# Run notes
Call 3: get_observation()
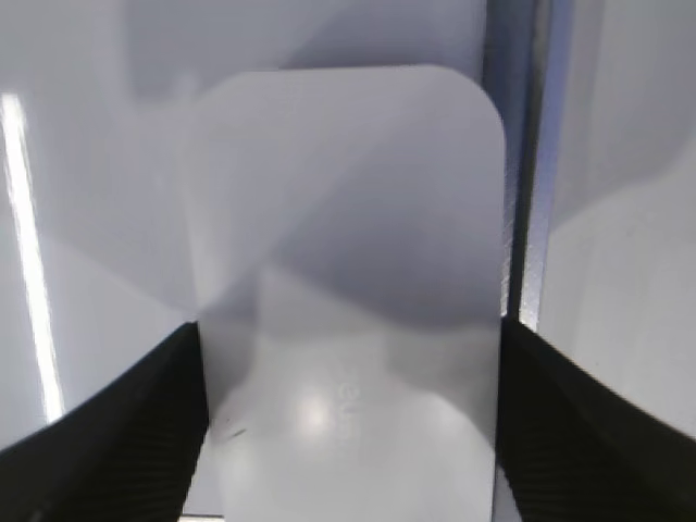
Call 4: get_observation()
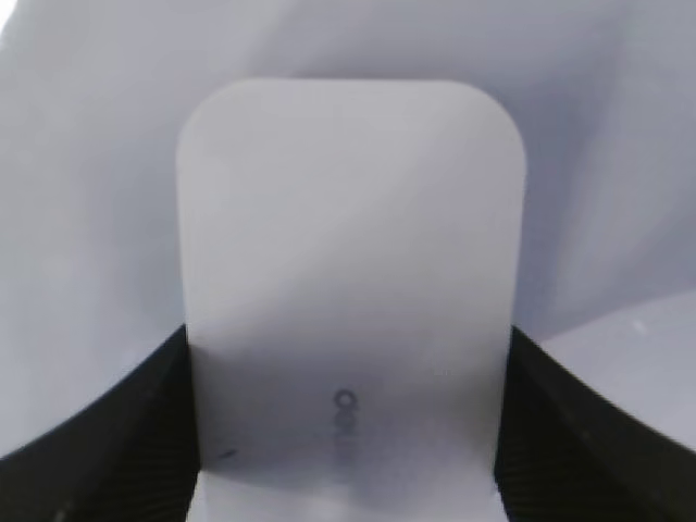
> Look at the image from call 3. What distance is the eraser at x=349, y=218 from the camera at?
4in.
